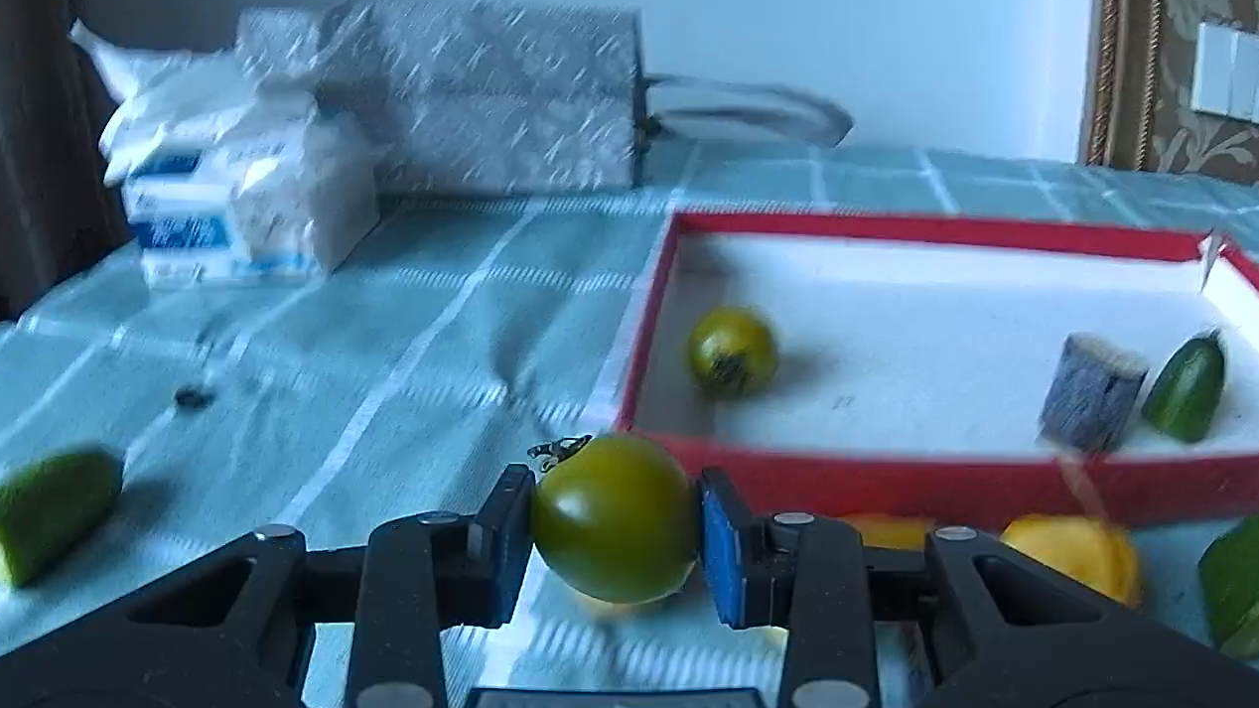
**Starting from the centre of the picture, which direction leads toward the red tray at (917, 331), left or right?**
Right.

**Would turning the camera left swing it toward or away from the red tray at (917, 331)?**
Away from.

